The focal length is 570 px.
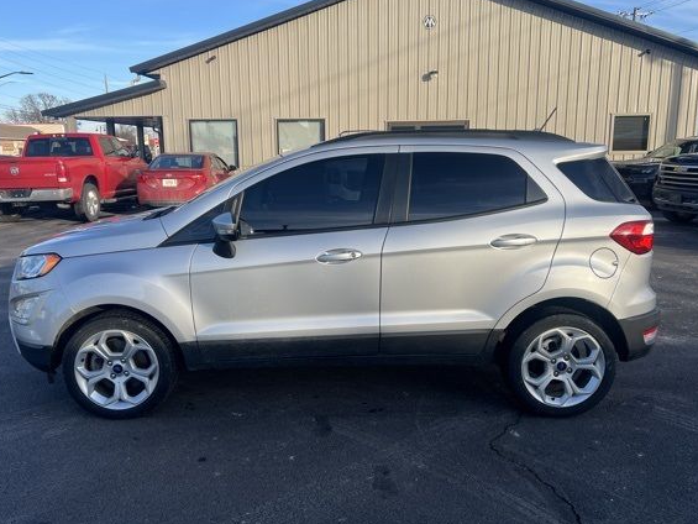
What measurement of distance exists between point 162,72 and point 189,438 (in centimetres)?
1465

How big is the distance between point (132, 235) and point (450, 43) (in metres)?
14.1

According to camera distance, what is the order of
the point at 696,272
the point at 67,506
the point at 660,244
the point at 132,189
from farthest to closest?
the point at 132,189
the point at 660,244
the point at 696,272
the point at 67,506

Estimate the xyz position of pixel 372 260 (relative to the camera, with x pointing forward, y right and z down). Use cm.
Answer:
(350, 14, -1)

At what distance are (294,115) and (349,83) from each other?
1776 mm

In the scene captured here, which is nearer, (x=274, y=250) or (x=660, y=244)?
(x=274, y=250)

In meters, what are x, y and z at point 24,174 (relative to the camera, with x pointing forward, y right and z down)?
(12.01, -6.93, -1.86)

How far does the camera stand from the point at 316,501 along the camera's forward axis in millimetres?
2871

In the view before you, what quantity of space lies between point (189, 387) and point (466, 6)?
14.6 metres

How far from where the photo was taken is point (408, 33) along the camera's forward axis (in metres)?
15.7

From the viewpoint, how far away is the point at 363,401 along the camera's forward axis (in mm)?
3971

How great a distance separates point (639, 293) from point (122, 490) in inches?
128

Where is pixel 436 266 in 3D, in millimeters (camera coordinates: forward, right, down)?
(3526, 538, 26)

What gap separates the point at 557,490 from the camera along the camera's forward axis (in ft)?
9.71

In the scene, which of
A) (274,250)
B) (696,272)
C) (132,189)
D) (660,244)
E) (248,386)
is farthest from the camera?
(132,189)

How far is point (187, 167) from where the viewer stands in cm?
1293

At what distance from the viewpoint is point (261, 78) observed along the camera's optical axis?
16.0 meters

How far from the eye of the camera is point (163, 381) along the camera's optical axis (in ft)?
11.9

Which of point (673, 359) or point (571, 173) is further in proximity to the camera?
point (673, 359)

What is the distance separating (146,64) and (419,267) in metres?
14.7

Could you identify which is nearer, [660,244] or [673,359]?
[673,359]

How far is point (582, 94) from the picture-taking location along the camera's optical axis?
15.8 meters

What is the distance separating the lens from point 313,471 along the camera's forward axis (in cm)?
313
